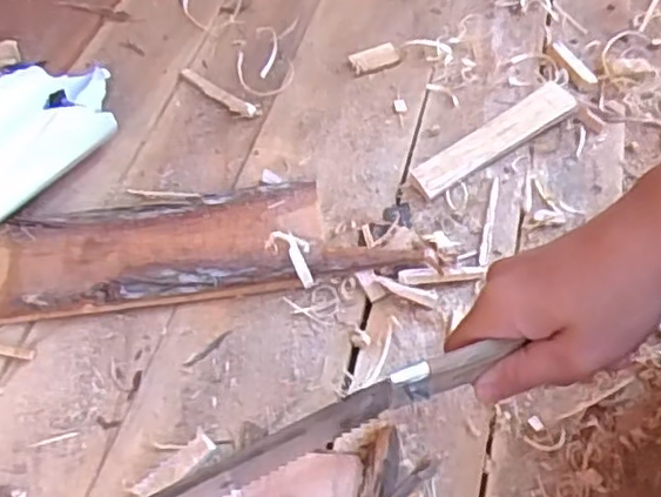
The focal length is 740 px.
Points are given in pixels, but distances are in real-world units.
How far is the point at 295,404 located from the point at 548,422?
155mm

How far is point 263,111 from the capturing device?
2.001 feet

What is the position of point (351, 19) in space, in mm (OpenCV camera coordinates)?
(20, -211, 671)

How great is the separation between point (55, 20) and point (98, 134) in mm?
188

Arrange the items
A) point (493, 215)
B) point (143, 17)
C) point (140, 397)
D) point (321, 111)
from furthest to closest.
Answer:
point (143, 17)
point (321, 111)
point (493, 215)
point (140, 397)

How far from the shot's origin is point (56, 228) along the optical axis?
526 millimetres

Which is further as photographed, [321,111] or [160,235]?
[321,111]

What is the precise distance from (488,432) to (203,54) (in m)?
0.413

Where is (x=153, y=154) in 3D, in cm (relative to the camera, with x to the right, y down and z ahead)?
(-13.9, -7.5, 59.0)

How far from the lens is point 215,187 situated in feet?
1.869

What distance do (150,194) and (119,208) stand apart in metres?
0.029

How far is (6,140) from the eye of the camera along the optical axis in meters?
0.558

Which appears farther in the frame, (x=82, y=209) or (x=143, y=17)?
(x=143, y=17)

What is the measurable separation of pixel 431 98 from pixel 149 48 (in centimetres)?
25.4

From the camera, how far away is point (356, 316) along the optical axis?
1.620 ft

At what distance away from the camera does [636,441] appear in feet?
1.434

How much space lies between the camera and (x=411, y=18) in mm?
668

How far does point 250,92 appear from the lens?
24.54 inches

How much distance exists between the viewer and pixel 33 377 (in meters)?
0.484

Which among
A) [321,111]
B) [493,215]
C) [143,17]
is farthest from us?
[143,17]

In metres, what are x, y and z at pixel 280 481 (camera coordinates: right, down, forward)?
(-0.024, 0.115, 0.376)

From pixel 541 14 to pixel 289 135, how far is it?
0.873 feet

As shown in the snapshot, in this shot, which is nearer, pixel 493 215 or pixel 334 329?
pixel 334 329
